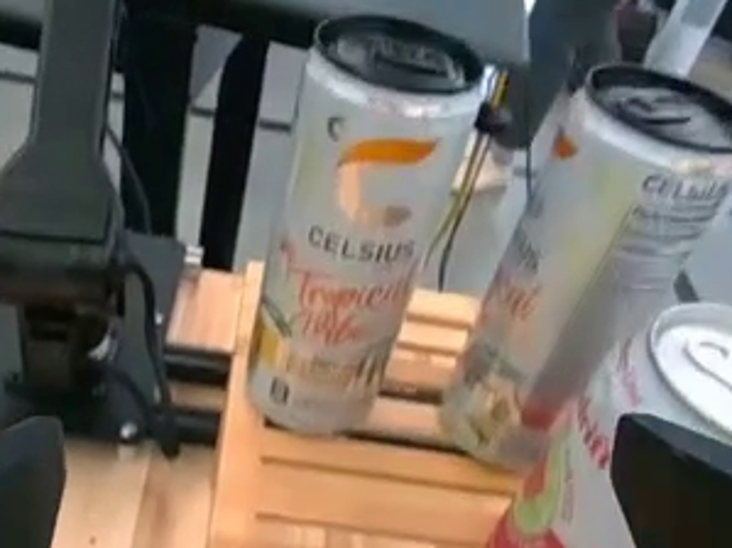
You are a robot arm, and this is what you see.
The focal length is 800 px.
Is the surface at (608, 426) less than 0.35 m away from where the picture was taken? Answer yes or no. Yes
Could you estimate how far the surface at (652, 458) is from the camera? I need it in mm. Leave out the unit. 102
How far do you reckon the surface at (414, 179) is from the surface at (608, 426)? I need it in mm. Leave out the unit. 92
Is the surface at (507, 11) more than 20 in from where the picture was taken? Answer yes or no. Yes
